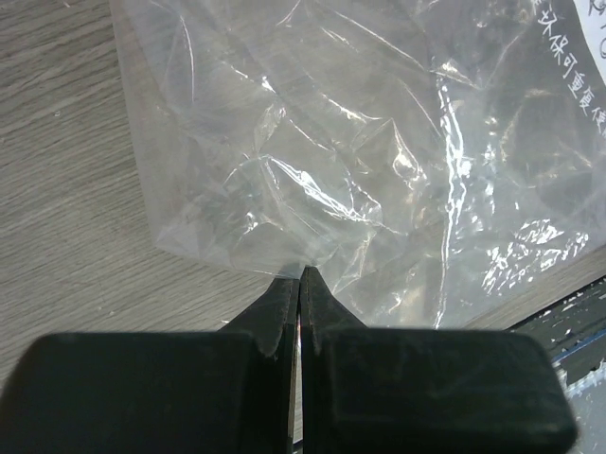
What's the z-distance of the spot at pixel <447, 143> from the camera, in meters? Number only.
0.21

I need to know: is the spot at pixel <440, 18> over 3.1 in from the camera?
Yes

